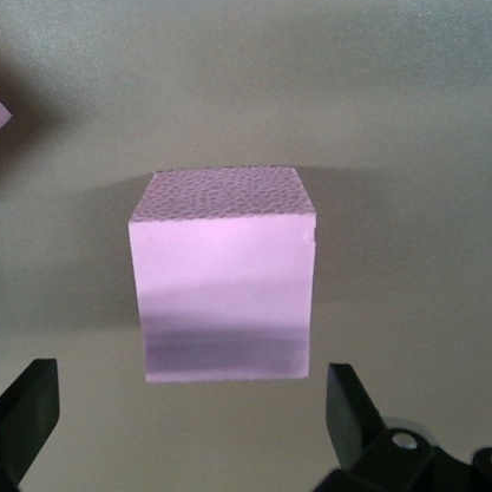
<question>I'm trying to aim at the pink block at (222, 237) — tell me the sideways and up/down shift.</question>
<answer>Right: 1.0 centimetres, then up: 5.6 centimetres</answer>
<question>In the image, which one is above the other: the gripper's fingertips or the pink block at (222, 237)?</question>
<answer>The pink block at (222, 237)</answer>
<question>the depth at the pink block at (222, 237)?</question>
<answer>14.6 centimetres</answer>
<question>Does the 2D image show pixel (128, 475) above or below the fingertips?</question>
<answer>Below</answer>
